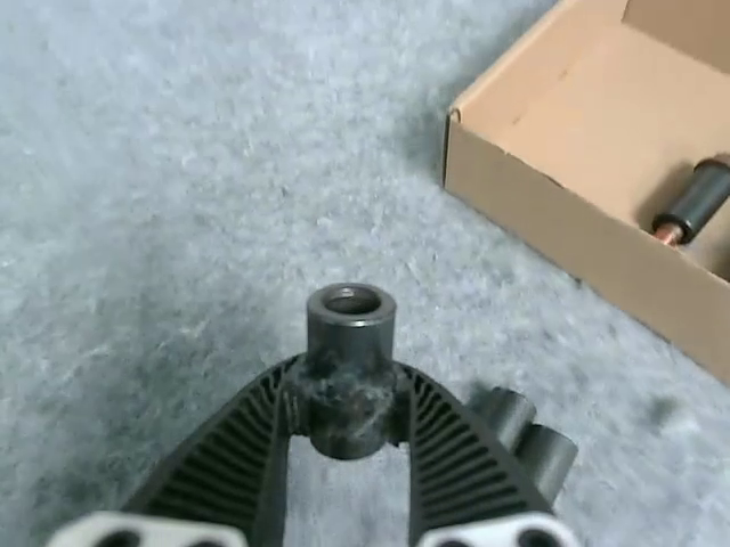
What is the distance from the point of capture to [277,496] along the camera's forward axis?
91mm

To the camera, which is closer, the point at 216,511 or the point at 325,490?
the point at 216,511

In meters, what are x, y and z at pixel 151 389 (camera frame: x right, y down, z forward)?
(-0.092, 0.047, 0.209)

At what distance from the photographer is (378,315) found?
0.099 m

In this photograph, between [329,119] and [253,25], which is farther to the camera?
[253,25]

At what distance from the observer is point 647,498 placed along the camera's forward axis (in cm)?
18.0

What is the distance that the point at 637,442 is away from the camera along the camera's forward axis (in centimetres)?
18.9

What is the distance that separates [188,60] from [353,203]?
14.1 cm

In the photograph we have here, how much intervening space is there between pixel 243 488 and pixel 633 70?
0.282 meters

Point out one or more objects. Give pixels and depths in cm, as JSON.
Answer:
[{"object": "cardboard box", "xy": [570, 228], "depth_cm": 19.9}, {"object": "dark sleeve", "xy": [350, 323], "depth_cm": 9.5}]

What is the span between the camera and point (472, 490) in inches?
3.31

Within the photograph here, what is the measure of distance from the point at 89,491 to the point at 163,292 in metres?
0.083

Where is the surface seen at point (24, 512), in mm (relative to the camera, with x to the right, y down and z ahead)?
(-132, 89, 191)

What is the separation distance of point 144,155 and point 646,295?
9.59 inches

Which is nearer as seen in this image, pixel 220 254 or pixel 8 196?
pixel 220 254

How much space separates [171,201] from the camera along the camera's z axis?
0.253 meters

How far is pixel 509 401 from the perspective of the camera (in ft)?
0.609

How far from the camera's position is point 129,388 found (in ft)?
0.689
